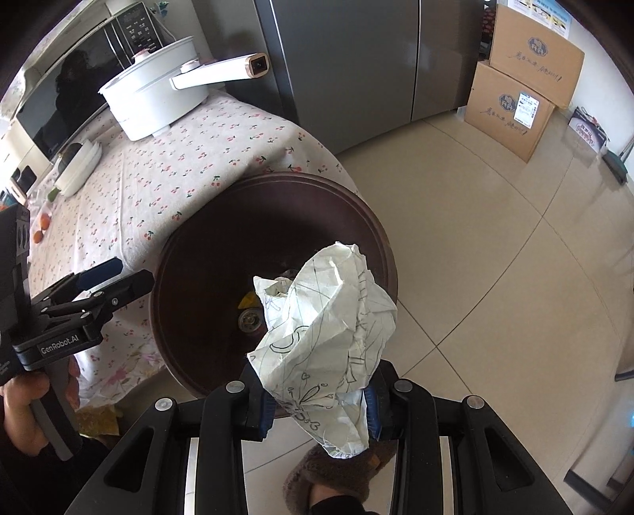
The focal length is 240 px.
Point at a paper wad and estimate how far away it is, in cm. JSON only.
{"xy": [328, 340], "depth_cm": 8.3}
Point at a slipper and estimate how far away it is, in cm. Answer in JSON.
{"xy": [337, 471], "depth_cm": 28.5}
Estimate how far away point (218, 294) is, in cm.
34.9
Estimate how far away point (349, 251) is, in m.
0.095
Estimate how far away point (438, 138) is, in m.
0.672
